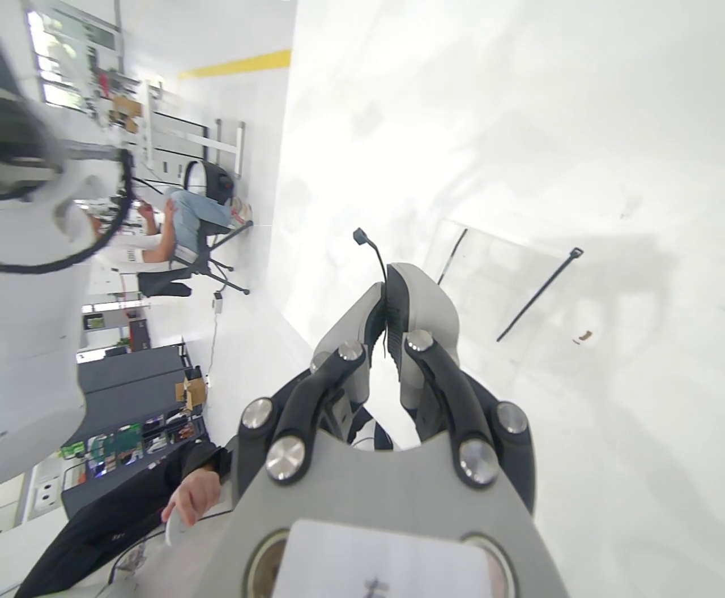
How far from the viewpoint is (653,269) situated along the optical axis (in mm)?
142

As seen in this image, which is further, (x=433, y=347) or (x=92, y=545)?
(x=92, y=545)

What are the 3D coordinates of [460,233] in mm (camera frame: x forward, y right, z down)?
(218, 66, -40)

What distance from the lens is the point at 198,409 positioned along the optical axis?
4.241 m

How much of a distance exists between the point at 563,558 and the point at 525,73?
346mm

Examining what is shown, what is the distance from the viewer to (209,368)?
3889mm

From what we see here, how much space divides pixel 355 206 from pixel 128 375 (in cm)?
538.6

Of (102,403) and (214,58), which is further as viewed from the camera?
(102,403)

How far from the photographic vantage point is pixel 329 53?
0.327m

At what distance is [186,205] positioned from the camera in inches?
79.32

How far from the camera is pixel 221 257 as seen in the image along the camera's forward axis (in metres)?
3.064

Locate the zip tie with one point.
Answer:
(359, 235)

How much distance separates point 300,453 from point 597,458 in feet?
0.667

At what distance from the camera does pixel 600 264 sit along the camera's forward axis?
0.157m

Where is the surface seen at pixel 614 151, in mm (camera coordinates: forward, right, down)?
(150, 137, -76)

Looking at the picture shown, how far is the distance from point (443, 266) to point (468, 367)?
0.092 meters

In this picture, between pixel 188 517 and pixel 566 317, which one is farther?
pixel 188 517

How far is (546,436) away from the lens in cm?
18.2
